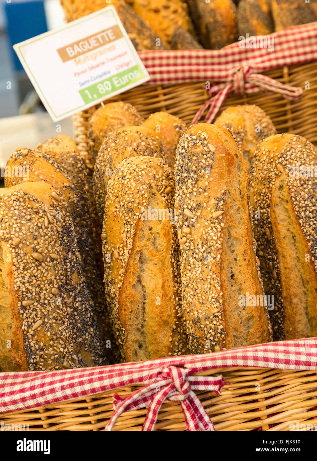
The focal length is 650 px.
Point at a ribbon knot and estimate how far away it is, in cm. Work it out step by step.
Location: (170, 392)
Opposite edges: (113, 405), (220, 390)
Apparent size = √((220 - 113)² + (405 - 390)²) = 108 px
Real size ≈ 8.6 cm
Distance from the camera = focal length · real size / apparent size = 650 · 8.6 / 108 = 51.8 cm
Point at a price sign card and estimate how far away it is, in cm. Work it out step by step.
Location: (81, 63)
Opposite edges: (30, 78), (134, 48)
Apparent size = √((134 - 30)² + (78 - 48)²) = 108 px
Real size ≈ 13.0 cm
Distance from the camera = focal length · real size / apparent size = 650 · 13.0 / 108 = 78.2 cm
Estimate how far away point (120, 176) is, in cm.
63.9
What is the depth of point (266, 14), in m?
0.896
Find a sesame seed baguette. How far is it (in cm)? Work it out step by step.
Location: (215, 243)
Opposite edges: (204, 123), (226, 346)
Apparent size = √((226 - 204)² + (346 - 123)²) = 224 px
Real size ≈ 20.8 cm
Distance from the camera = focal length · real size / apparent size = 650 · 20.8 / 224 = 60.4 cm
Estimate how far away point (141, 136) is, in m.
0.695
